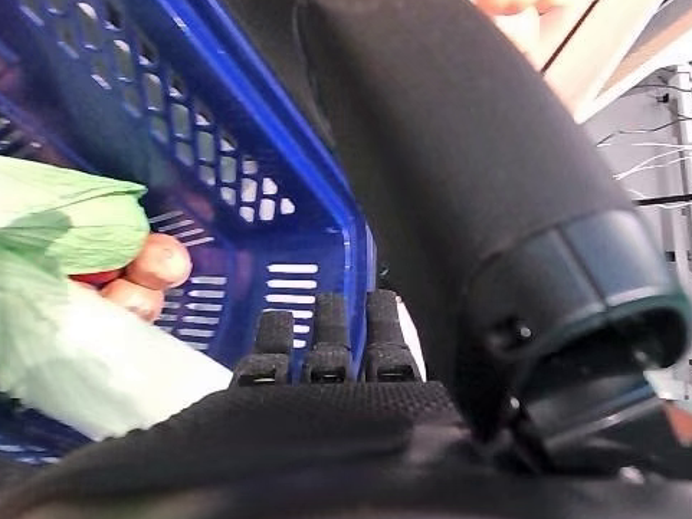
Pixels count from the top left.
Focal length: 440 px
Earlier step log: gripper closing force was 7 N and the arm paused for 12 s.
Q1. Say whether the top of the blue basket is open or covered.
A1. Open

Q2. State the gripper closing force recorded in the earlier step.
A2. The gripper closing force was 7 N.

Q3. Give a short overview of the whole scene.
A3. A blue perforated plastic basket on the left holds a large leafy vegetable with a thick pale stalk and a few round orange-red items. Black gripper parts, including three short fingers and a thick curved piece, fill the bottom and right of the view. Behind them on the right, there is a pale background with thin wires.

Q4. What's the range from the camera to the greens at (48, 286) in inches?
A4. 11.0

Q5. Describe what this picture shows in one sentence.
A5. A black gripper is held over a blue plastic basket containing a leafy vegetable with a pale stalk and some round orange-red produce.

